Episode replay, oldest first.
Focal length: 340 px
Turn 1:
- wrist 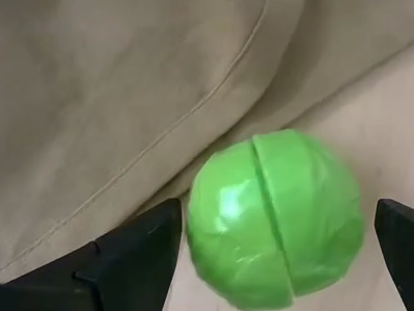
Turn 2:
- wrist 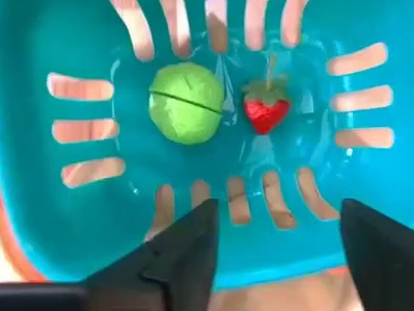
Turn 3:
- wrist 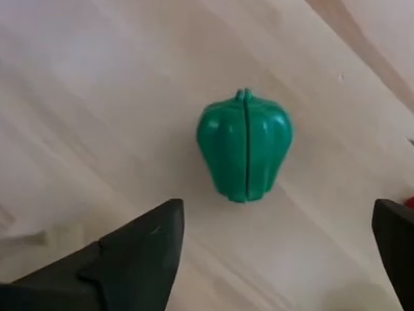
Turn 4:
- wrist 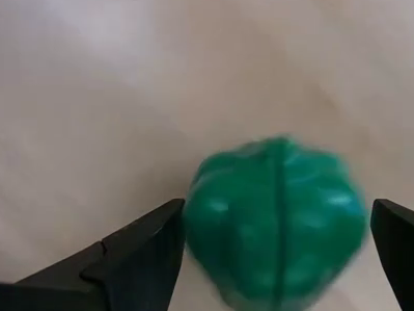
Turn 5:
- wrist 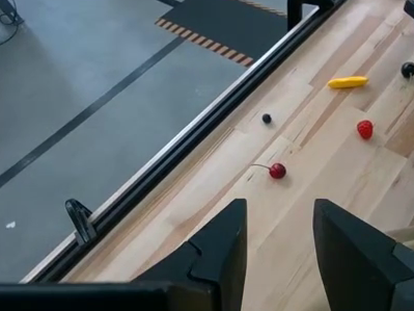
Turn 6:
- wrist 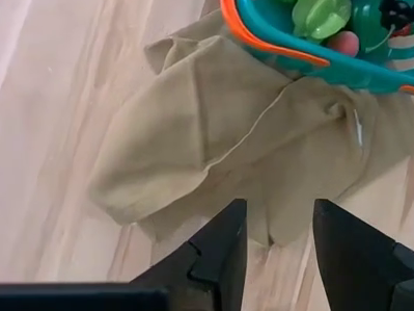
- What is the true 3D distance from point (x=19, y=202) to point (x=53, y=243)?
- About 4 cm
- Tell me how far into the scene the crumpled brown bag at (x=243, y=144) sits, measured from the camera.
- About 29 cm
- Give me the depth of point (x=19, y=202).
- About 30 cm
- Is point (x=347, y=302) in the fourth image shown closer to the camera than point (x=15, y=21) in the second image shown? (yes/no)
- Yes
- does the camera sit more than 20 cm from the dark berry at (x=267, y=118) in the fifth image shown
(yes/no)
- Yes
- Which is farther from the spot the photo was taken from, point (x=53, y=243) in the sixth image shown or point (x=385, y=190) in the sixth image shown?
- Point (x=385, y=190) in the sixth image shown
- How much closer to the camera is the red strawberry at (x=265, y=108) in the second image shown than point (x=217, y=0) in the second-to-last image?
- 210 cm
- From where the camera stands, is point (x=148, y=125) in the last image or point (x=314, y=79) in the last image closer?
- Point (x=148, y=125) in the last image
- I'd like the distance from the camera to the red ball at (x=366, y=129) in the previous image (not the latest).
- About 46 cm
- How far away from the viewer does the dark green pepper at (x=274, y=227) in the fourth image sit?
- About 8 cm
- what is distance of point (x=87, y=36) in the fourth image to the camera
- About 12 cm
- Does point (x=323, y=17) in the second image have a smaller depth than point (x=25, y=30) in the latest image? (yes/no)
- Yes
